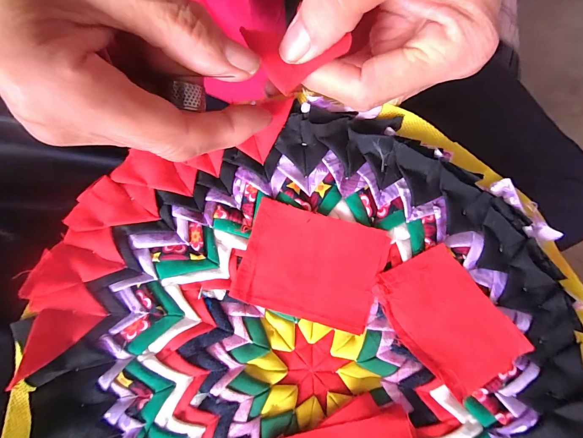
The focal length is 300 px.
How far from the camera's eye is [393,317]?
154 millimetres

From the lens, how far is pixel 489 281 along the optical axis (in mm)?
157

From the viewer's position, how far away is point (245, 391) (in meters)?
0.149

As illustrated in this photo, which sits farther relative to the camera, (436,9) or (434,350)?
(434,350)

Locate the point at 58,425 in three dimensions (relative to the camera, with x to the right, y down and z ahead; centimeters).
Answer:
(-10.8, 9.6, 13.9)

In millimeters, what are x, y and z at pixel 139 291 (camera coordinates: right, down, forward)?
(-80, 38, 158)

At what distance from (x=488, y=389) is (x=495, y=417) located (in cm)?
1.3

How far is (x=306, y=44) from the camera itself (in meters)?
0.135

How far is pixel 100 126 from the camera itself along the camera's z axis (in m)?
0.105

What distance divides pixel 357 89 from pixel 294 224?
0.235 ft

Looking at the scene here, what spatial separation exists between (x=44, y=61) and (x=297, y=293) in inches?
5.24

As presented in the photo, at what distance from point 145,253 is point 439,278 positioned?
0.514 feet

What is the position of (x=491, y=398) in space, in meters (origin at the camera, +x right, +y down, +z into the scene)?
(0.097, 0.087, 0.146)

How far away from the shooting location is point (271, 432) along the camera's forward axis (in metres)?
0.147

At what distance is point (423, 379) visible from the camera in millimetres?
150

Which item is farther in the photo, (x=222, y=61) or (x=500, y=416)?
(x=500, y=416)

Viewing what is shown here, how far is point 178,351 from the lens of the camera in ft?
0.504

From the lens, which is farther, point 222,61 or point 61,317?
point 61,317

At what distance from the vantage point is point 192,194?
168mm

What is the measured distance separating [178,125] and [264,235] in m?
0.069

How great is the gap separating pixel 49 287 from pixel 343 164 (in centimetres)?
16.3
